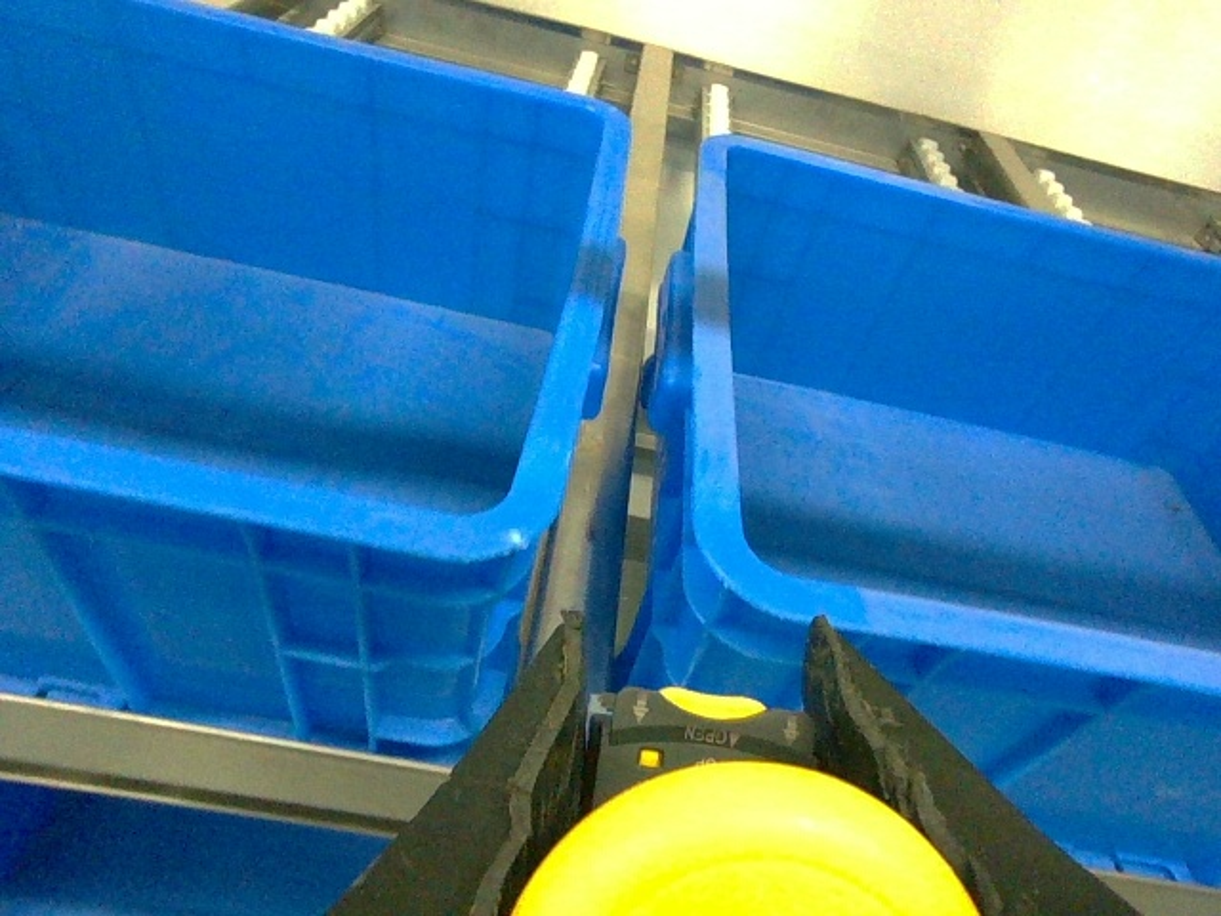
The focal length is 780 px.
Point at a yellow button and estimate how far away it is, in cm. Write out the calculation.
Location: (701, 705)
Opposite edges: (667, 699), (760, 712)
Span in pixels = √((760 − 667)² + (712 − 699)²) = 94 px
Physical span ≈ 1.1 cm
Distance from the camera = focal length × physical span ÷ span in pixels = 780 × 1.1 ÷ 94 = 9.1 cm
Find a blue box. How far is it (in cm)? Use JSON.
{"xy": [311, 275], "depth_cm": 50.9}
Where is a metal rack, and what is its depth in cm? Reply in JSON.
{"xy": [693, 77], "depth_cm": 96.6}
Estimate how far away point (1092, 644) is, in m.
0.222
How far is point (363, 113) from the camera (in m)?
0.423
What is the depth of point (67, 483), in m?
0.188
